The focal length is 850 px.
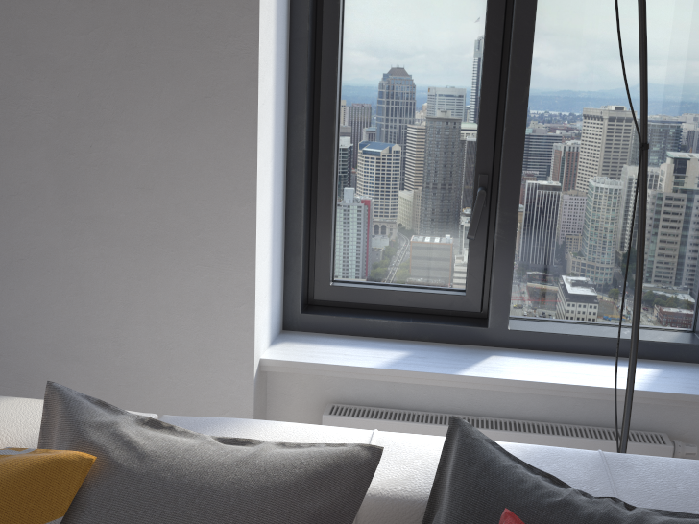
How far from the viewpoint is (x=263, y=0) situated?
2.12 metres

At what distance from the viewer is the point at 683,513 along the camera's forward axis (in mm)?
1095

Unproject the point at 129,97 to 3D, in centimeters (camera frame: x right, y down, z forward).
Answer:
(-56, -42, 218)

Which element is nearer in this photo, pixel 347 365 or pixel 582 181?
pixel 347 365

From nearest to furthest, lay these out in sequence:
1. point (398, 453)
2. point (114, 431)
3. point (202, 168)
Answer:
point (114, 431), point (398, 453), point (202, 168)

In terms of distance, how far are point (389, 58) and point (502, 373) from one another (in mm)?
980

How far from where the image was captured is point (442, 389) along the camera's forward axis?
93.4 inches

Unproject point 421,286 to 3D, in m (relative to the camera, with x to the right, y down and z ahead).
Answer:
(0.22, 0.08, 2.65)

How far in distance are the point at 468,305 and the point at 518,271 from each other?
0.19 metres

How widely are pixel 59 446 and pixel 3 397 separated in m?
0.45

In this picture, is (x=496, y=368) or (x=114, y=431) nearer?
(x=114, y=431)

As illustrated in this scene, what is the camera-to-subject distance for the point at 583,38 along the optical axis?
2.44 m

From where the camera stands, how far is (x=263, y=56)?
7.08 feet

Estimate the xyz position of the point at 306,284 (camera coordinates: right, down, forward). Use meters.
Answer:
(-0.13, 0.07, 2.65)

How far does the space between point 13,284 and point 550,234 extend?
1.54 metres

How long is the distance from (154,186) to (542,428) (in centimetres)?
123

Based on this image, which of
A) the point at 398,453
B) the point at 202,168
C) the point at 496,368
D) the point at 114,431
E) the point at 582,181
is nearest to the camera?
the point at 114,431

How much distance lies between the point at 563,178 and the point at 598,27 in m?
0.43

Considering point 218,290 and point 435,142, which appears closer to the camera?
point 218,290

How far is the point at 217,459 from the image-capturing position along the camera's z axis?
123cm

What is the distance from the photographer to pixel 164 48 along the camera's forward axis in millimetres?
2145

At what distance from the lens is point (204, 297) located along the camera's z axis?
226 centimetres

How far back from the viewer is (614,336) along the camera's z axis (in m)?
2.48
